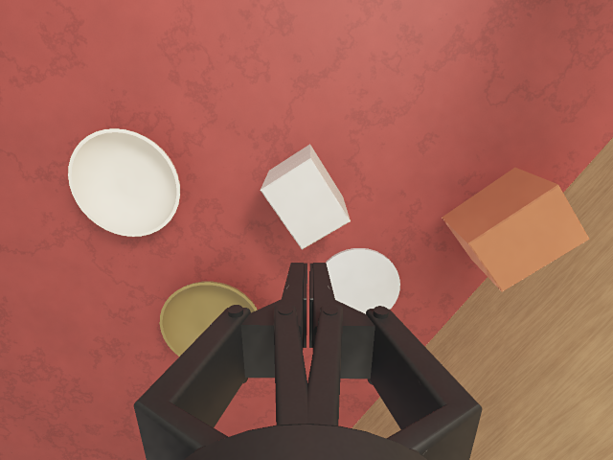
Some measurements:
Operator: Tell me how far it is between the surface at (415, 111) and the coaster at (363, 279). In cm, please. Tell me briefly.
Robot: Straight line: 18.0cm.
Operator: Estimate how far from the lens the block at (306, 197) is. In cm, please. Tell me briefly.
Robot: Roughly 30.3cm.
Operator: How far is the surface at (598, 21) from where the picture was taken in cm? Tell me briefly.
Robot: Close to 32.3cm.
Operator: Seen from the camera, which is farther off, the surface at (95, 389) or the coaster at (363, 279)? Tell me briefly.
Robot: The surface at (95, 389), I'd say.
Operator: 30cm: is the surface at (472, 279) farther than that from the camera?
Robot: yes
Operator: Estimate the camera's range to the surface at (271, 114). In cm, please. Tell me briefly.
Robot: It's roughly 35.2cm from the lens.
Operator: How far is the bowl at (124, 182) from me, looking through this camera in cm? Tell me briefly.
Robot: Its depth is about 37.3cm.
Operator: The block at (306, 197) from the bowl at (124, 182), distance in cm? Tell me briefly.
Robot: My estimate is 19.6cm.
